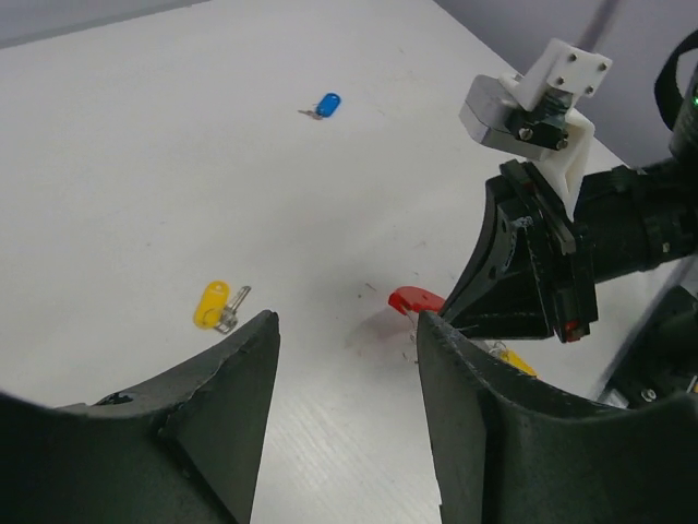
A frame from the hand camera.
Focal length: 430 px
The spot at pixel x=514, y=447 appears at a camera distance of 5.9 cm.
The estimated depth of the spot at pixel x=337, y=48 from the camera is 61.9 cm.
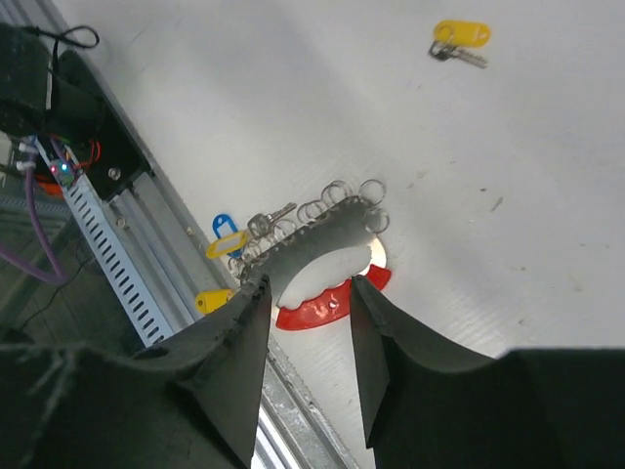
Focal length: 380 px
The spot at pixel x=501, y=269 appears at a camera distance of 31.3 cm.
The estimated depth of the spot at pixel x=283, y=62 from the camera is 38.5 cm.
